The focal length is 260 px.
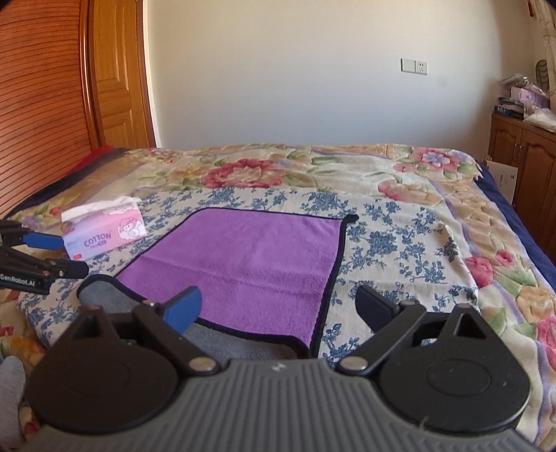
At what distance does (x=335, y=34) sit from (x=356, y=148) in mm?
996

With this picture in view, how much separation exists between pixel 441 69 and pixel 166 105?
6.597 ft

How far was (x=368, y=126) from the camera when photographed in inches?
58.37

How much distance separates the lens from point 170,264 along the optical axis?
340 mm

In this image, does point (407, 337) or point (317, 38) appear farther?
point (317, 38)

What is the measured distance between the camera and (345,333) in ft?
0.763

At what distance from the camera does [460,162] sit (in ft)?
2.321

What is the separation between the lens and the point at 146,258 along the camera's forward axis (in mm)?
352

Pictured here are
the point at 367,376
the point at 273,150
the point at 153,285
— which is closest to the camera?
the point at 367,376

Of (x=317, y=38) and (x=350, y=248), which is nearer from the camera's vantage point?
(x=350, y=248)

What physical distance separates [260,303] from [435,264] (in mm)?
247

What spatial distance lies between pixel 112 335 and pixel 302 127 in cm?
171.0

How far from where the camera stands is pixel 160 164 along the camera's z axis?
0.888 metres

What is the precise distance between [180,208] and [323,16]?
1509 mm

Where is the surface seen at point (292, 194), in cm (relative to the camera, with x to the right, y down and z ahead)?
(2.7, -6.9, 53.2)

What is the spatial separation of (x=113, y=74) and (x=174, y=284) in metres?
1.860

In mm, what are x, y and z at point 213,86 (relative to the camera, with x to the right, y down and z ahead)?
(-470, -1010, 1598)

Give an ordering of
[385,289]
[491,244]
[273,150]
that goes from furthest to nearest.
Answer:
[273,150]
[491,244]
[385,289]

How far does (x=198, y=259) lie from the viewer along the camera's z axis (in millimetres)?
347

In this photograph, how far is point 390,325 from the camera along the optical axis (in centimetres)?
7.3

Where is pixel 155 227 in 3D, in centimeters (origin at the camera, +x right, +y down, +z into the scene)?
(-23.8, -0.1, 45.4)

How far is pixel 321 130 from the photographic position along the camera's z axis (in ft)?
5.209

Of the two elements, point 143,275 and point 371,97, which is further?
point 371,97
